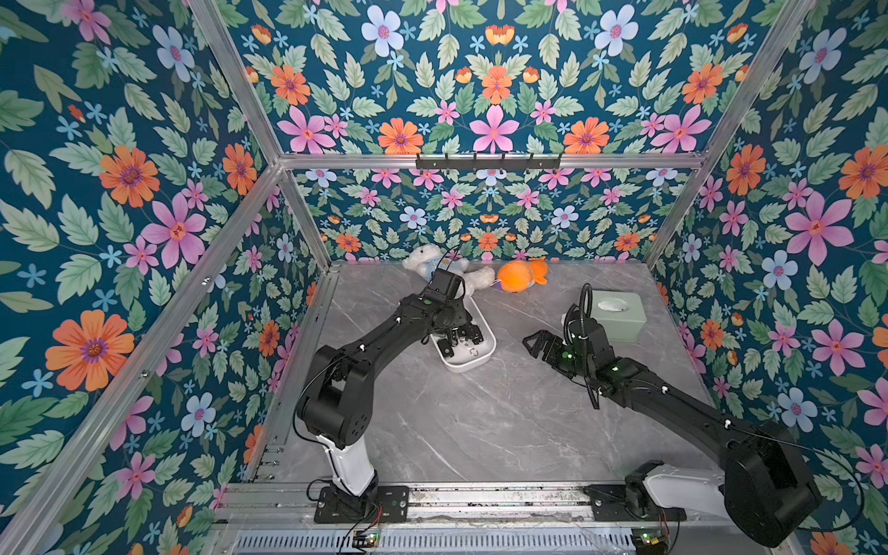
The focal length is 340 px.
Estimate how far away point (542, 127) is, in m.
0.89
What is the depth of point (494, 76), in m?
0.80
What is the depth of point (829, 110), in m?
0.64
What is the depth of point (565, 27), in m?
0.72
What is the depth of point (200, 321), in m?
0.71
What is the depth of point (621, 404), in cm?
60.5
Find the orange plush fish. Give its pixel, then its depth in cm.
(515, 276), 109.1 cm
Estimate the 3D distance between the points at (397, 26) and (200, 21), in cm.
40.1
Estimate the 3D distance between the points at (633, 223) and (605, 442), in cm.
70.9
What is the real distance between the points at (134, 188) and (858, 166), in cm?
125.5
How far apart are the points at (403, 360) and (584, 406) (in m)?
0.51
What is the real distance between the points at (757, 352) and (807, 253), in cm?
25.7
